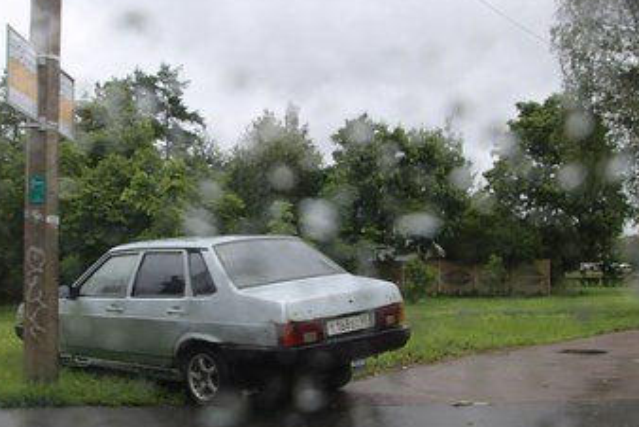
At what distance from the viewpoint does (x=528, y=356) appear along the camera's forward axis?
11.6 meters

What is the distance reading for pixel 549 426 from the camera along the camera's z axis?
7.04 metres

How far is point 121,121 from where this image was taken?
36.0 meters

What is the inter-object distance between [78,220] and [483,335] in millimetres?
19217

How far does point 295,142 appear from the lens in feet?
138

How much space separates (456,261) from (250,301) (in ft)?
119

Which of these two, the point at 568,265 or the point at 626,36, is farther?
the point at 568,265

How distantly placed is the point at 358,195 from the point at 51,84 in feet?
102

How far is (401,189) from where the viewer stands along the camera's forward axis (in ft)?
129

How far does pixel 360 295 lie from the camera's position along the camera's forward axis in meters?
7.88

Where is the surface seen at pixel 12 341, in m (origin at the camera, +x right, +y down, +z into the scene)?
(-4.69, 1.95, 12.87)

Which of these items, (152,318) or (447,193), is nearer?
(152,318)

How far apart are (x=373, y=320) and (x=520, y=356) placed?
428cm

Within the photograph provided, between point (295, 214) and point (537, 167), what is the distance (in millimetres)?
13259

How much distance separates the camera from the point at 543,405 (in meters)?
7.90

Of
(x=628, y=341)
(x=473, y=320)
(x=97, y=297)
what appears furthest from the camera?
(x=473, y=320)

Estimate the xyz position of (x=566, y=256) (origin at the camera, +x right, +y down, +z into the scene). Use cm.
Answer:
(1228, 217, 4548)

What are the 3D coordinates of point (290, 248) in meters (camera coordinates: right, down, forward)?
(-0.30, 0.35, 8.70)

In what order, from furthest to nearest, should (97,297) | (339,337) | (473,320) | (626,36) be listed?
(626,36) → (473,320) → (97,297) → (339,337)

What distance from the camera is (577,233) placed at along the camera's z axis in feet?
149

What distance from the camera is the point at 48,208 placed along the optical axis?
8.10 meters

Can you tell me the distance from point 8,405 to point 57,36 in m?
3.52

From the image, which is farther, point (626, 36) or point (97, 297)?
point (626, 36)
